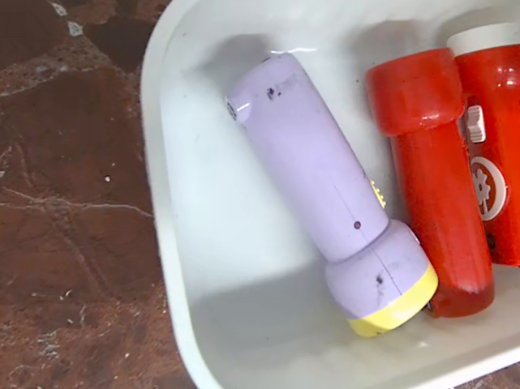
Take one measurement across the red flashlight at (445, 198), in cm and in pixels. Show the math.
Physical size ≈ 11.8 cm
Edges: (405, 56), (477, 311)
Size in pixels = √((477 − 405)² + (311 − 56)²) = 265 px
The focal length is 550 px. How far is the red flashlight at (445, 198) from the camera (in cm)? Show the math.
Distance = focal length × physical size / size in pixels = 550 × 11.8 / 265 = 24.5 cm
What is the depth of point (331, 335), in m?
0.250
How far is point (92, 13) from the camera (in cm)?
23.8
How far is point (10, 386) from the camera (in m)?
0.211
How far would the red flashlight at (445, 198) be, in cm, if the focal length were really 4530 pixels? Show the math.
Distance = focal length × physical size / size in pixels = 4530 × 11.8 / 265 = 201.7 cm
